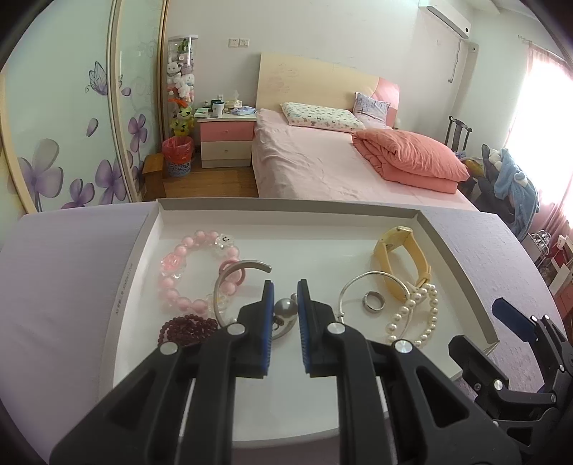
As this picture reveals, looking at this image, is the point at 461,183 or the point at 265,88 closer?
the point at 265,88

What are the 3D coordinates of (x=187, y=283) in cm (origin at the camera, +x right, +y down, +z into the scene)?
(-8.3, 4.2, 17.0)

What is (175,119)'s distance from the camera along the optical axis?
1.515 metres

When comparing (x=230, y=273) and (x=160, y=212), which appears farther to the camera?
(x=160, y=212)

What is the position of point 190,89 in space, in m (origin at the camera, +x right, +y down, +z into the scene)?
(-0.782, -1.186, 1.403)

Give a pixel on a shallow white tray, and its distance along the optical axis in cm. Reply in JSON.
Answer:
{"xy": [444, 252], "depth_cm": 21.5}

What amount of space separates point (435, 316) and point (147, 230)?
0.961 feet

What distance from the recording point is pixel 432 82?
174.2 centimetres

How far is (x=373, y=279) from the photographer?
0.206m

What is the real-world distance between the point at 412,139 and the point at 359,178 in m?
0.469

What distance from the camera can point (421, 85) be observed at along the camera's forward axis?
5.833ft

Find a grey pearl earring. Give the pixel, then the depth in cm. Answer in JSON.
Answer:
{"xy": [285, 307], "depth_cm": 11.8}

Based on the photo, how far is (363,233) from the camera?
0.819 feet

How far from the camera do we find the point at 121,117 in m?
0.897

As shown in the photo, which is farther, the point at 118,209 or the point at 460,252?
the point at 460,252

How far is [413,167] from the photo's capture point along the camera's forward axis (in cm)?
100.9

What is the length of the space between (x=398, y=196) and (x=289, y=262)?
992mm

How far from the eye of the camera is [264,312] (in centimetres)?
8.9

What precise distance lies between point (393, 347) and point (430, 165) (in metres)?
1.306
